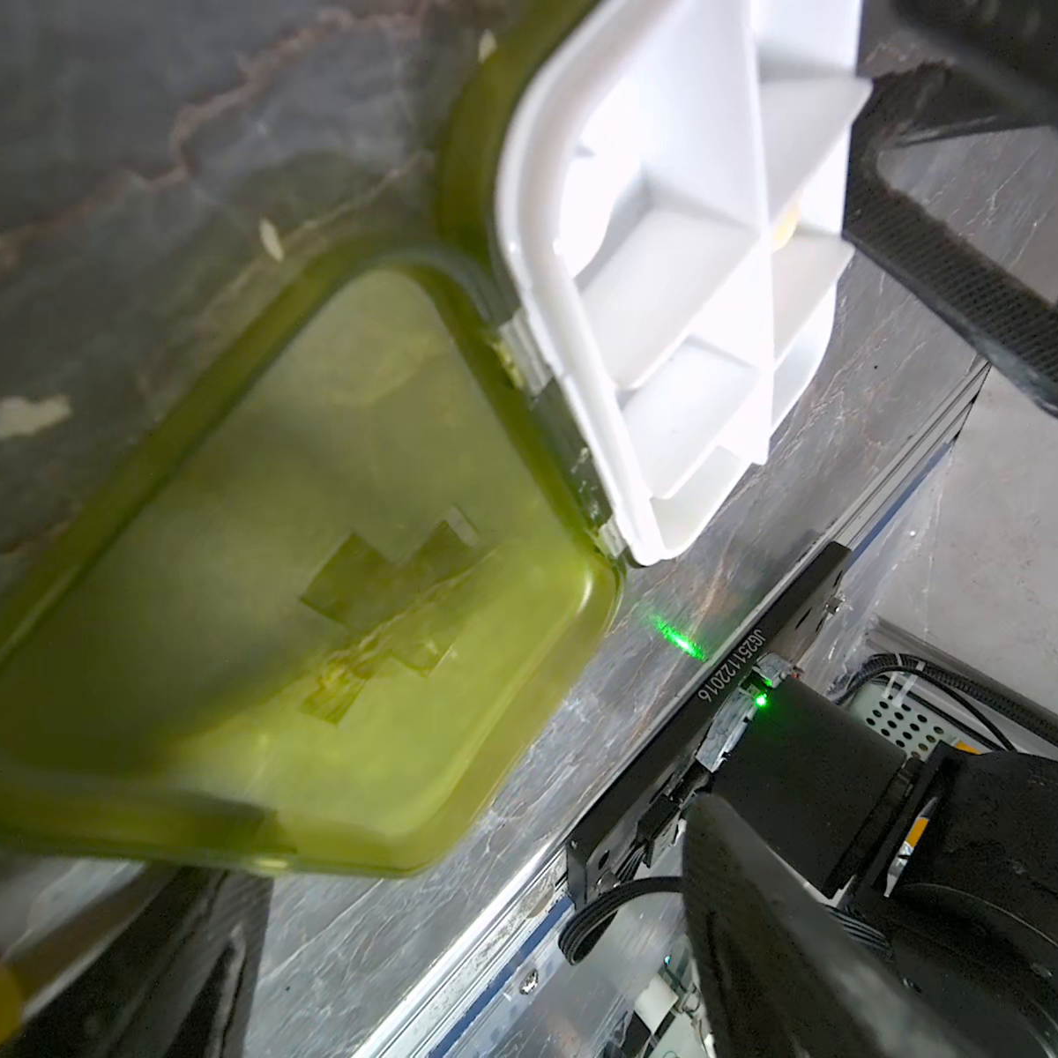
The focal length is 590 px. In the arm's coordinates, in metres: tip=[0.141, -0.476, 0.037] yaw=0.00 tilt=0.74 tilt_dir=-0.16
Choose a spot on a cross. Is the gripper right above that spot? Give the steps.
Cross: pixel (377, 624)
Going straight down, the gripper lands at: (391, 742)
Gap right in the image ≈ 0.000 m
Gap up in the image ≈ 0.029 m
Image right, in the arm's axes = (cos(yaw), sin(yaw)) = (cos(0.00), sin(0.00)) = (1.000, 0.000)
Image up, in the arm's axes = (-sin(yaw), cos(yaw)) = (0.000, 1.000)
Move = gap right × image right + gap up × image up = 0.000 × (1.000, 0.000) + 0.029 × (0.000, 1.000) = (0.000, 0.029) m
New position = tip + move = (0.141, -0.476) + (0.000, 0.029) = (0.141, -0.447) m
Distance to move = √(0.000² + 0.029²) = 0.029 m
Lined up (within 0.02 m)? 0.029 ≥ 0.02, so no
